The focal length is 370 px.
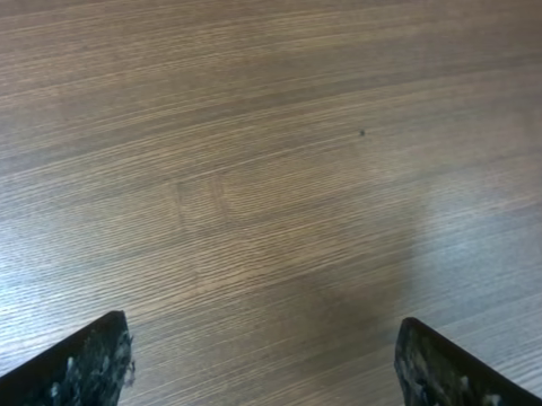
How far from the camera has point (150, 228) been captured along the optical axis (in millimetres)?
296

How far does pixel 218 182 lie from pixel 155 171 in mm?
53

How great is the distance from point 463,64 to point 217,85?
26.8cm

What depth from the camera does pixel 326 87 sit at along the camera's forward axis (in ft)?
1.172

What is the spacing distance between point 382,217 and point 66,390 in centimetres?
30.4

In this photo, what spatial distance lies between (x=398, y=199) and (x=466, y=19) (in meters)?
0.238

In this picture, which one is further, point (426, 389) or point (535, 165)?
point (535, 165)

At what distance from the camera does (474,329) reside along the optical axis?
32.9cm

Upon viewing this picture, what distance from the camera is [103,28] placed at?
0.327 m

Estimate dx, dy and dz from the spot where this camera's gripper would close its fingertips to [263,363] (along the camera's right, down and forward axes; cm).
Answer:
(-0.4, 9.4, 19.4)

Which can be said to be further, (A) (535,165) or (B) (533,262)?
(A) (535,165)

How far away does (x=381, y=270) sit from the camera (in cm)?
32.5

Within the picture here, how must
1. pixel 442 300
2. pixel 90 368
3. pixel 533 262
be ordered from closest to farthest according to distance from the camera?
pixel 90 368 → pixel 442 300 → pixel 533 262

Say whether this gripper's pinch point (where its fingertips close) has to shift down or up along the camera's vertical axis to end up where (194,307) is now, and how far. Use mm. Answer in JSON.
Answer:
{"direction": "down", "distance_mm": 49}

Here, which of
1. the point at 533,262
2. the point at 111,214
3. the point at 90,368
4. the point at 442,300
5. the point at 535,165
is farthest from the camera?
the point at 535,165

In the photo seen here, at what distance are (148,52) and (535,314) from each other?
435mm

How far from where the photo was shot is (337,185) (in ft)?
1.101

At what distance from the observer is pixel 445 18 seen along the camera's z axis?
1.334 ft

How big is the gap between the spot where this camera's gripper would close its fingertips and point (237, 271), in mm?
209

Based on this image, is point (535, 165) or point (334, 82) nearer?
point (334, 82)

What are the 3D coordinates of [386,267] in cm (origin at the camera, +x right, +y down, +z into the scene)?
(10.3, 5.8, 32.6)

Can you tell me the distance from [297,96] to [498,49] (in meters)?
0.251

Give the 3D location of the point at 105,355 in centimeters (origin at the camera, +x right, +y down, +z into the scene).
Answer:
(-3.8, 3.5, 8.3)

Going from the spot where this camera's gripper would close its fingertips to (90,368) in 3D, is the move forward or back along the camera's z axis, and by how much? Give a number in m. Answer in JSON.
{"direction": "back", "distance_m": 0.019}

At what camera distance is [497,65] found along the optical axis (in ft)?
1.330

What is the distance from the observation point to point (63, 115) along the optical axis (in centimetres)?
30.3

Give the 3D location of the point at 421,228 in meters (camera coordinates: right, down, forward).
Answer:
(0.141, 0.024, 0.342)
